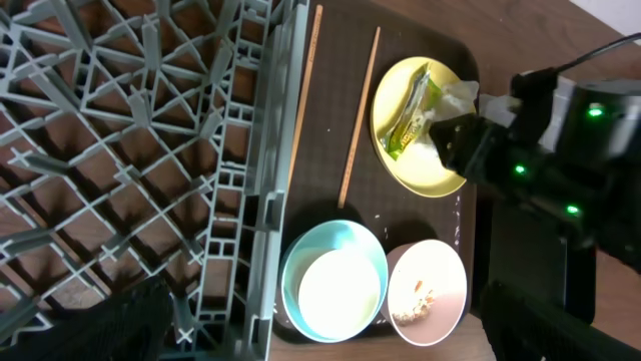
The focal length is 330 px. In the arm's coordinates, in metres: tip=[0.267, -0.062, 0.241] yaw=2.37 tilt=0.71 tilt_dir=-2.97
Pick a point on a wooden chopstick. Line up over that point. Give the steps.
Wooden chopstick: pixel (375, 45)
Spot straight below the gripper: (207, 239)
Error right in the image: about 0.193 m
Error up in the image: about 0.239 m
Image right, in the arm's axes = (cos(yaw), sin(yaw)) = (cos(2.37), sin(2.37)) = (-0.717, 0.697)
Image up, in the arm's axes = (-sin(yaw), cos(yaw)) = (-0.697, -0.717)
Move = error right * image right + error up * image up = 0.193 * (-0.717, 0.697) + 0.239 * (-0.697, -0.717) = (-0.305, -0.037) m
Goal = tip + move = (0.267, -0.062) + (-0.305, -0.037) = (-0.038, -0.099) m
Length of the move = sqrt((-0.305)^2 + (-0.037)^2) = 0.307 m
Lined up already (within 0.02 m)? 0.307 >= 0.02, so no
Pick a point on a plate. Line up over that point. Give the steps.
Plate: pixel (419, 171)
Spot straight below the gripper: (207, 239)
Error right in the image: about 0.266 m
Error up in the image: about 0.082 m
Image right, in the arm's axes = (cos(yaw), sin(yaw)) = (cos(2.37), sin(2.37)) = (-0.717, 0.697)
Image up, in the arm's axes = (-sin(yaw), cos(yaw)) = (-0.697, -0.717)
Move = error right * image right + error up * image up = 0.266 * (-0.717, 0.697) + 0.082 * (-0.697, -0.717) = (-0.248, 0.127) m
Goal = tip + move = (0.267, -0.062) + (-0.248, 0.127) = (0.019, 0.065) m
Length of the move = sqrt((-0.248)^2 + 0.127^2) = 0.279 m
Lined up already (within 0.02 m)? 0.279 >= 0.02, so no
